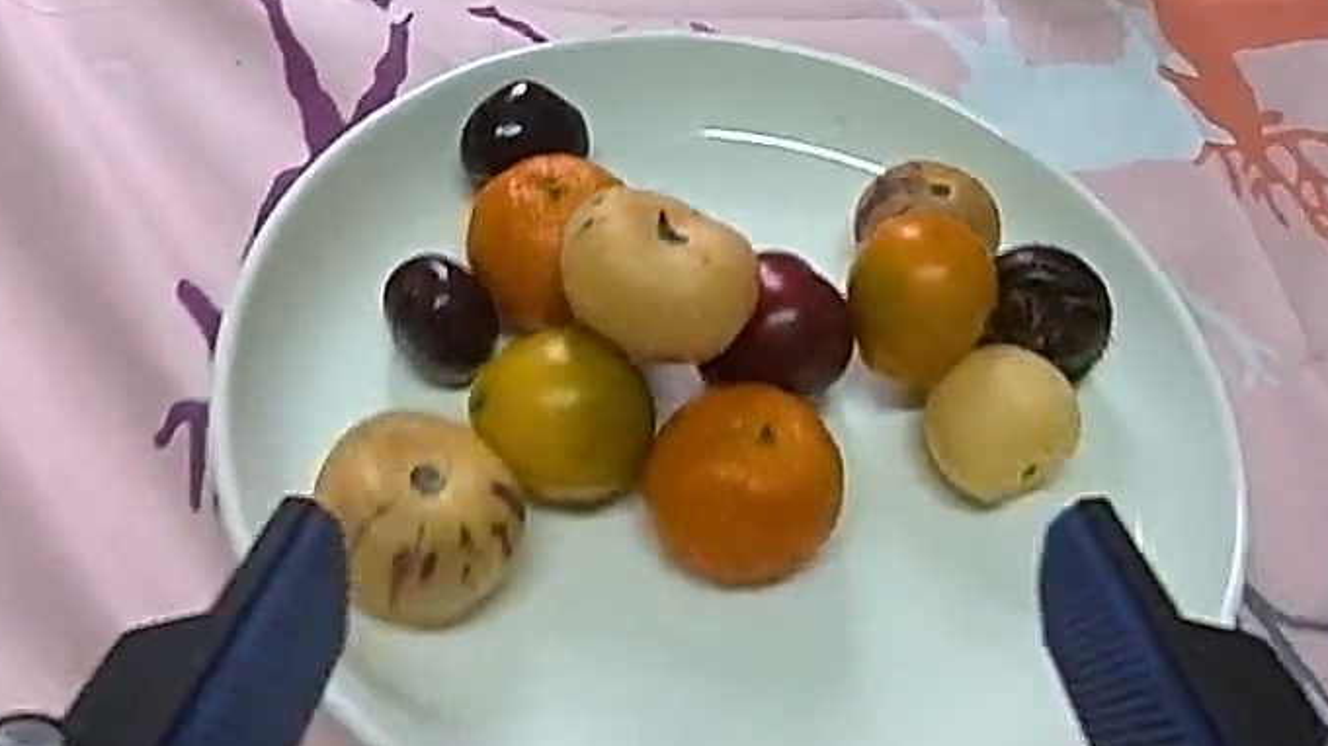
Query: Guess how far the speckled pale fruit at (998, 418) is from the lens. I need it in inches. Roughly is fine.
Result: 11 inches.
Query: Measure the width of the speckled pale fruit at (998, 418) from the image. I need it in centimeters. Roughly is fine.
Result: Maybe 4 centimeters.
